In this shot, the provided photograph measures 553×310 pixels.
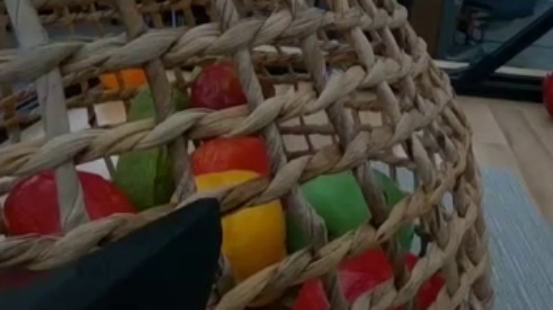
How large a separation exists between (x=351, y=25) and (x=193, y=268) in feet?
0.22

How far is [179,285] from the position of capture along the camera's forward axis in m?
0.09

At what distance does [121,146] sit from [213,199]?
2.0 cm

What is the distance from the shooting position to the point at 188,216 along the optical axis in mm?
98

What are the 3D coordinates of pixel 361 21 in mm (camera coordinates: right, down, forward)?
(22, -34, 126)

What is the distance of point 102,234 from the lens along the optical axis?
0.326ft

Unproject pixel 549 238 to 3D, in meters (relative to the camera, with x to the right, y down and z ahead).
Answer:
(0.224, 0.070, 0.391)

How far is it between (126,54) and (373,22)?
0.205 ft

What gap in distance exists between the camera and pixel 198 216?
0.322 ft

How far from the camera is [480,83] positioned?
0.72 meters

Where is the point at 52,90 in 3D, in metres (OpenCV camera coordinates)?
(-0.042, -0.012, 0.103)

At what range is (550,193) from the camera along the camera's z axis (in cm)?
45.8

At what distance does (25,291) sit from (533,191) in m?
0.48

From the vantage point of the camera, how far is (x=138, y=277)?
0.253 ft

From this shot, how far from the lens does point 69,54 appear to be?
104 mm

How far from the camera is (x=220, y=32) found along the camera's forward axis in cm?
10.9
